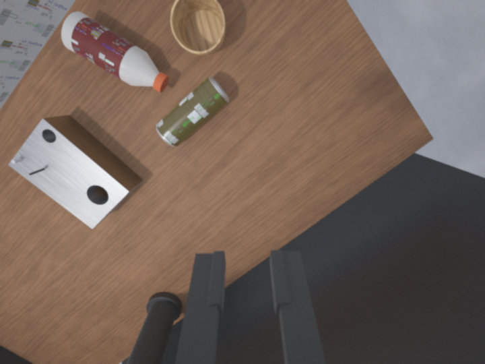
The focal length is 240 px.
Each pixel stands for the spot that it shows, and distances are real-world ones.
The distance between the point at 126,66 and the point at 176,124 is 4.4 inches.
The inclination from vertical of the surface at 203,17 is 90°.
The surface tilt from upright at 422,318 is 0°.
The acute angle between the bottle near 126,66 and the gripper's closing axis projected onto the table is 32°.
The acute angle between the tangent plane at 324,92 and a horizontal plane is 0°.
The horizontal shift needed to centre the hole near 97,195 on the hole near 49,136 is 4.9 inches.
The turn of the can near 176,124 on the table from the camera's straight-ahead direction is 49°.
